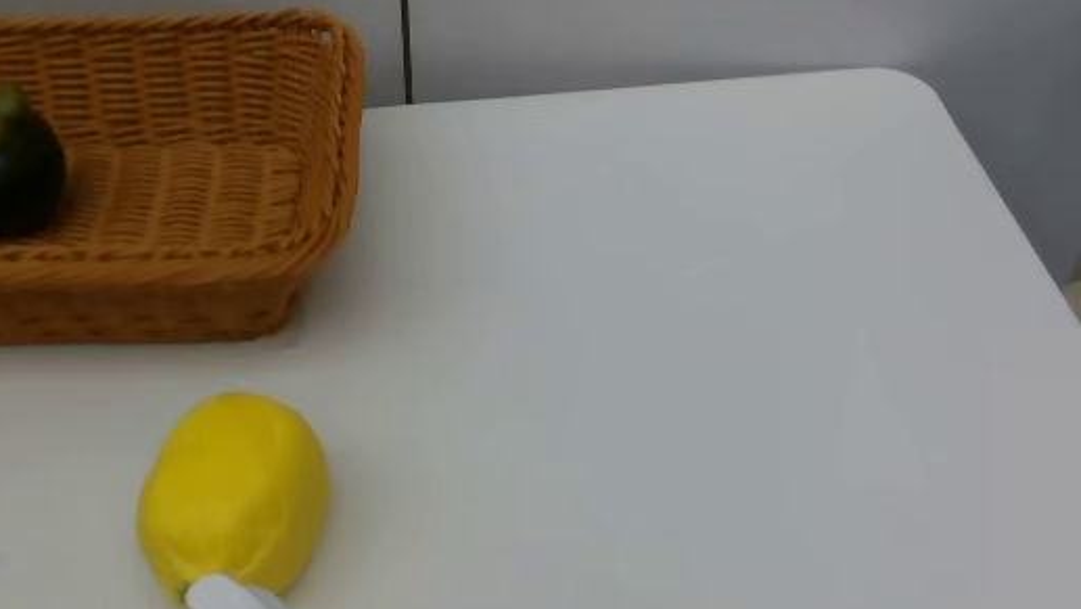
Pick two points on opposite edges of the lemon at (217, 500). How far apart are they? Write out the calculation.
Actual size ≈ 6.6 cm
Endpoints: (141, 500), (327, 500)
Apparent size = 327 - 141 = 186 px
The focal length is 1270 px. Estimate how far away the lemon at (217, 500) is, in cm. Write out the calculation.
Depth = focal length · actual size / apparent size = 1270 · 6.6 / 186 = 45.1 cm
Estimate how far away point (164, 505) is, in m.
0.441
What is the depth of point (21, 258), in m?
0.502
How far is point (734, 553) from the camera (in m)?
0.481
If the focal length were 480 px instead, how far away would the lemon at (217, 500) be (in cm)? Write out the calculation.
Depth = focal length · actual size / apparent size = 480 · 6.6 / 186 = 17.0 cm
